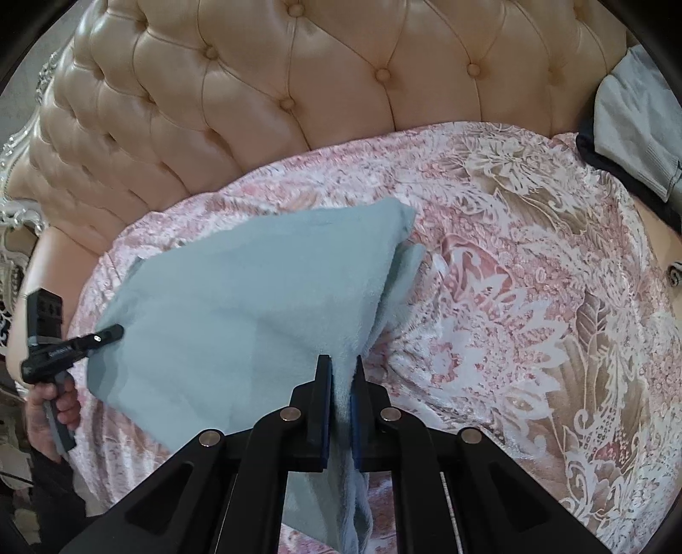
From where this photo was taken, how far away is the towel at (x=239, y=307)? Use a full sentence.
The towel at (x=239, y=307) is at a depth of 8.0 inches.
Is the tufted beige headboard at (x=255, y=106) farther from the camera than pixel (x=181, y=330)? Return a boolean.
true
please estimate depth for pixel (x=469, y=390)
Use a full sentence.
Measured from the camera, pixel (x=469, y=390) is 5.9 inches away.
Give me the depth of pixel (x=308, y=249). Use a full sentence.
Measured from the camera, pixel (x=308, y=249) is 7.9 inches away.
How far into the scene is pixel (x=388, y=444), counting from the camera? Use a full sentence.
Pixel (x=388, y=444) lies at roughly 2.8 inches from the camera.
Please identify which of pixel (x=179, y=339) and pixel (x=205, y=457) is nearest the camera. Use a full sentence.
Between pixel (x=205, y=457) and pixel (x=179, y=339), the nearer to the camera turns out to be pixel (x=205, y=457).
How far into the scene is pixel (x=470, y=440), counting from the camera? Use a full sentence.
In camera coordinates, pixel (x=470, y=440) has a depth of 2.5 inches.
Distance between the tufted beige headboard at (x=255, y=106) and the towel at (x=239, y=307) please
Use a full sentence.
The Euclidean distance from the tufted beige headboard at (x=255, y=106) to the towel at (x=239, y=307) measures 12.5 inches.
